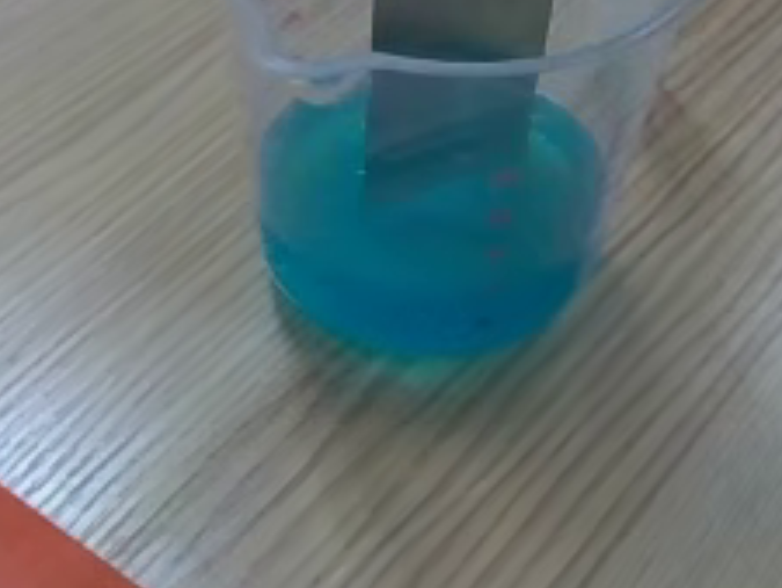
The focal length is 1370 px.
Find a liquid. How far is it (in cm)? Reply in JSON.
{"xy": [450, 266], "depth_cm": 26.9}
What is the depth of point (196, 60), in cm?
36.6
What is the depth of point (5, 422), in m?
0.286
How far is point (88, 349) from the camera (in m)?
0.300
